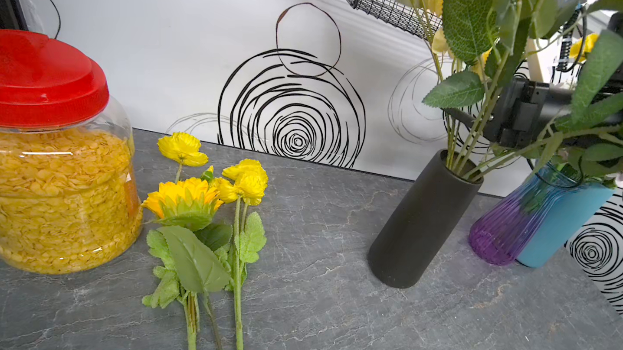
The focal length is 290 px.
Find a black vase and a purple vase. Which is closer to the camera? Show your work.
Black vase: at (426, 215), depth ≈ 38.6 cm
Purple vase: at (501, 232), depth ≈ 59.1 cm
Compare the depths: 38.6 < 59.1
Answer: black vase
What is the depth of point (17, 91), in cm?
21.9
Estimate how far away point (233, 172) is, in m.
0.49
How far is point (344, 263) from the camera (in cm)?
48.5
